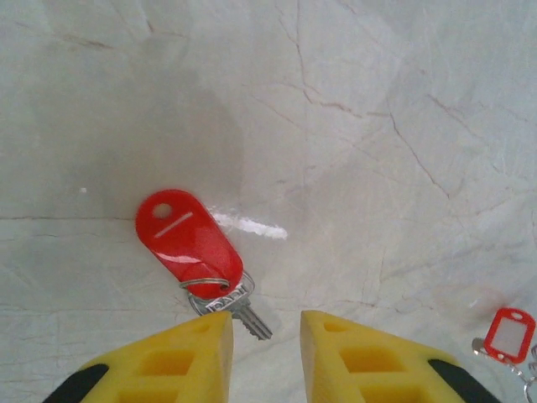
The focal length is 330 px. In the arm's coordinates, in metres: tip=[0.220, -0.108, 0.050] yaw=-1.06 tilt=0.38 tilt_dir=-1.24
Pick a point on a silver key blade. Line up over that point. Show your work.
Silver key blade: at (245, 314)
Spot straight below the gripper: (234, 261)
Gap right in the picture ≈ 0.004 m
Gap up in the picture ≈ -0.036 m
Picture right, in the arm's axes = (cos(yaw), sin(yaw)) = (cos(-1.06), sin(-1.06)) = (0.489, -0.872)
Picture up, in the arm's axes = (-sin(yaw), cos(yaw)) = (0.872, 0.489)
Move = gap right · picture right + gap up · picture up = 0.004 · (0.489, -0.872) + (-0.036) · (0.872, 0.489) = (-0.029, -0.021) m
Target = tip + move = (0.220, -0.108) + (-0.029, -0.021) = (0.191, -0.129) m
Length of the move = √((-0.029)² + (-0.021)²) = 0.036 m
Lined up already (within 0.02 m)? 0.036 ≥ 0.02, so no
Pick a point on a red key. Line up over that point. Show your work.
Red key: at (176, 227)
Spot straight below the gripper: (234, 261)
Gap right in the picture ≈ -0.018 m
Gap up in the picture ≈ 0.018 m
Picture right, in the arm's axes = (cos(yaw), sin(yaw)) = (cos(-1.06), sin(-1.06)) = (0.489, -0.872)
Picture up, in the arm's axes = (-sin(yaw), cos(yaw)) = (0.872, 0.489)
Move = gap right · picture right + gap up · picture up = -0.018 · (0.489, -0.872) + 0.018 · (0.872, 0.489) = (0.007, 0.024) m
Target = tip + move = (0.220, -0.108) + (0.007, 0.024) = (0.227, -0.084) m
Length of the move = √(0.007² + 0.024²) = 0.025 m
Lined up already (within 0.02 m)? 0.025 ≥ 0.02, so no
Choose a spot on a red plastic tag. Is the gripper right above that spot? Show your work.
Red plastic tag: at (508, 340)
Spot straight below the gripper: (234, 261)
Gap right in the picture ≈ 0.173 m
Gap up in the picture ≈ -0.108 m
Picture right, in the arm's axes = (cos(yaw), sin(yaw)) = (cos(-1.06), sin(-1.06)) = (0.489, -0.872)
Picture up, in the arm's axes = (-sin(yaw), cos(yaw)) = (0.872, 0.489)
Move = gap right · picture right + gap up · picture up = 0.173 · (0.489, -0.872) + (-0.108) · (0.872, 0.489) = (-0.010, -0.204) m
Target = tip + move = (0.220, -0.108) + (-0.010, -0.204) = (0.210, -0.312) m
Length of the move = √((-0.010)² + (-0.204)²) = 0.204 m
Lined up (within 0.02 m)? 0.204 ≥ 0.02, so no
